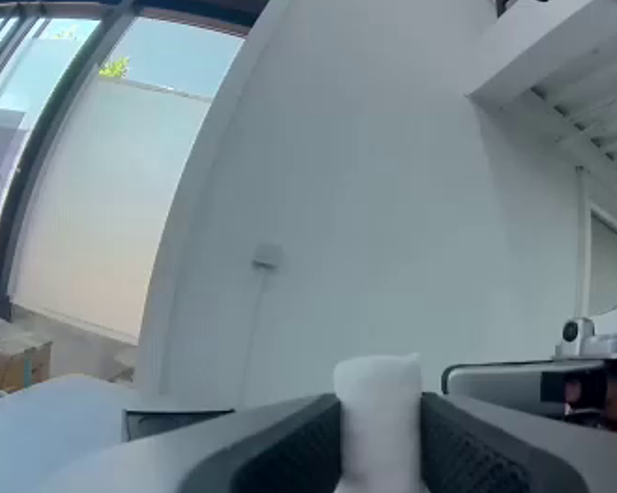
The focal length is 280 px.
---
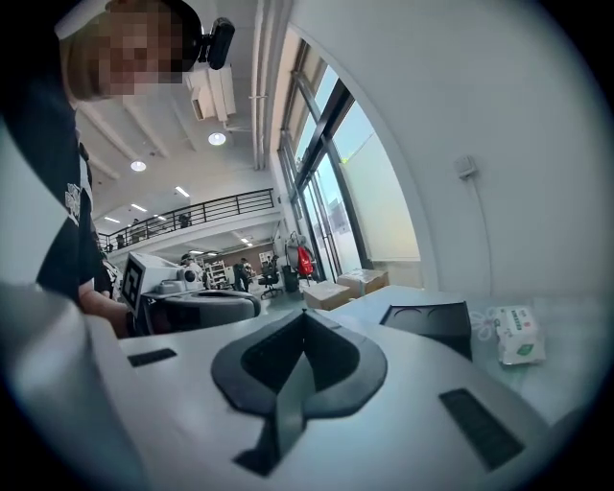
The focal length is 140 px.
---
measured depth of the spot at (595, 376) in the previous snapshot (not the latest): 10.2 cm
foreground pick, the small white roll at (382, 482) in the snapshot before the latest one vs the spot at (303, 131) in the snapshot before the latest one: the small white roll at (382, 482) in the snapshot before the latest one
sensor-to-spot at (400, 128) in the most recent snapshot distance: 60.1 cm
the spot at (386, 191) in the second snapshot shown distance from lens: 120.6 cm
